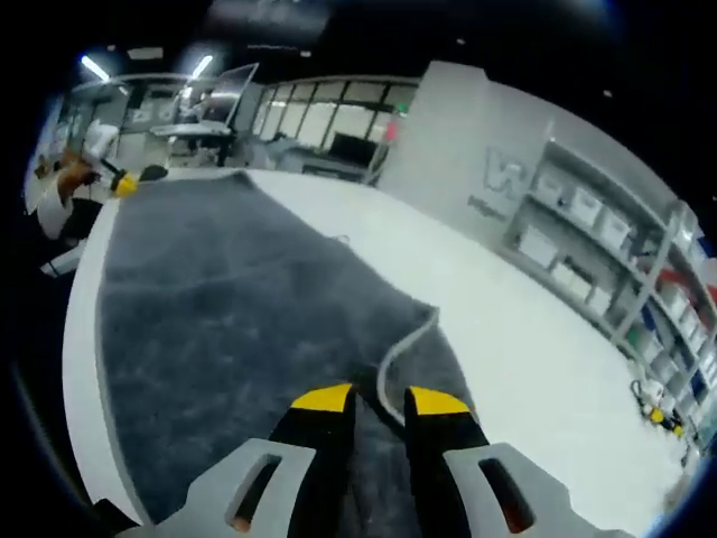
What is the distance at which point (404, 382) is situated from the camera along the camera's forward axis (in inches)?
7.14

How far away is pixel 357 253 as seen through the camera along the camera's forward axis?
1.245 feet

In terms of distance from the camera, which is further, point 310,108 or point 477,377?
point 310,108

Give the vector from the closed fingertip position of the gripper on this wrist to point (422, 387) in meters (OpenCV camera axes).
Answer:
(0.029, 0.035, 0.055)

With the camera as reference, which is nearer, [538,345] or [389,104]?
[538,345]

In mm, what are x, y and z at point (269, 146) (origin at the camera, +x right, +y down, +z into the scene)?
(-1151, -1459, 2129)

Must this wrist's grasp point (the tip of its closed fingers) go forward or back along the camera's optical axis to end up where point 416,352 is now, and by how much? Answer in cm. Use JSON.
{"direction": "forward", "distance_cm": 9.2}

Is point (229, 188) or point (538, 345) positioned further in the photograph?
point (229, 188)

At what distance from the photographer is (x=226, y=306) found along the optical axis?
17.3 cm

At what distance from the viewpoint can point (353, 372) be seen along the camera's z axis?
6.83 inches

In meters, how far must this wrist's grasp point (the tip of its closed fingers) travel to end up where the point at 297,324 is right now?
0.103

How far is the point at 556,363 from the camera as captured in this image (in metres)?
0.308

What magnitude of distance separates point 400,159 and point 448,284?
273.3 centimetres

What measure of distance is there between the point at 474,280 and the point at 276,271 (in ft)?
1.367

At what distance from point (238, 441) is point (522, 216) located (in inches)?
107.46

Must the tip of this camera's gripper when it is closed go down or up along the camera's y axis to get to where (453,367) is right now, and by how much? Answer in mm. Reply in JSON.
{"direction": "down", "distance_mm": 32}

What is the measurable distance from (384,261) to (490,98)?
114.48 inches

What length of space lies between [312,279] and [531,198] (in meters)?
2.615

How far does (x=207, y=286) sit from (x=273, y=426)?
0.141 meters

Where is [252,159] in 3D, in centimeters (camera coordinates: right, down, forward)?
(-141.1, -138.5, 224.2)

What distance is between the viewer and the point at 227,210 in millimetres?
330

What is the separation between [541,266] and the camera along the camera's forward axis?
183.7 centimetres

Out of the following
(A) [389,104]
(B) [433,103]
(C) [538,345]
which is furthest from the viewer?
(A) [389,104]

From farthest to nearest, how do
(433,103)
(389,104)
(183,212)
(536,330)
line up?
(389,104) → (433,103) → (536,330) → (183,212)

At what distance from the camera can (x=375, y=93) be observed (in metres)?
3.140

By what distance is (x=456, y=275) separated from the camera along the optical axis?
48.0cm

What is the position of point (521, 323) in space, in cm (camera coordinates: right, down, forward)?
(28.7, 8.6, 39.5)
